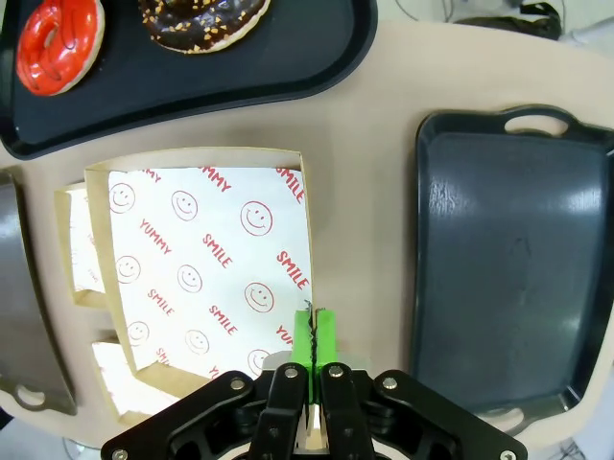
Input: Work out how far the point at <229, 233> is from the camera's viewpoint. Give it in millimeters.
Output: about 159mm
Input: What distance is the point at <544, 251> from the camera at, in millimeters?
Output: about 332mm
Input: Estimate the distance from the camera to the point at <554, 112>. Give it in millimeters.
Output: about 270mm
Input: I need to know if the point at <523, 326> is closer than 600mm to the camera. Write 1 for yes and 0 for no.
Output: 1
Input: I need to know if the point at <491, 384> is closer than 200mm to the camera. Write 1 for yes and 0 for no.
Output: 0
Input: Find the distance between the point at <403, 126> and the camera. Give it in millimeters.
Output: about 318mm
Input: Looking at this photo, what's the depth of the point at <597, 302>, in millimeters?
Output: about 338mm
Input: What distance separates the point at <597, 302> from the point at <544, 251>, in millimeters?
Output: about 132mm
